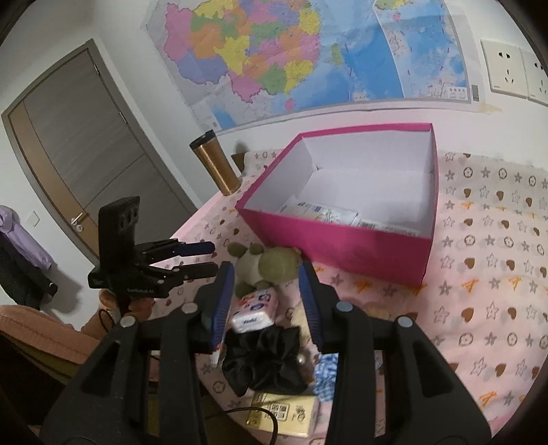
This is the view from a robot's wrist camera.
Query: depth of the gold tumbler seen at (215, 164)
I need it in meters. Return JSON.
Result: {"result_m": 0.582}
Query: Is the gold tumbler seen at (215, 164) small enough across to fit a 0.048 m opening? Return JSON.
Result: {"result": false}
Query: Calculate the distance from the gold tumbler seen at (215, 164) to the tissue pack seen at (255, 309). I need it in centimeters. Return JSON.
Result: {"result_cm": 45.1}
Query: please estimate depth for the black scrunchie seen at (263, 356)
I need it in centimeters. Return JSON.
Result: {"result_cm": 19.7}
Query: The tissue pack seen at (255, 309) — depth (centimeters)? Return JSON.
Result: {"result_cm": 23.7}
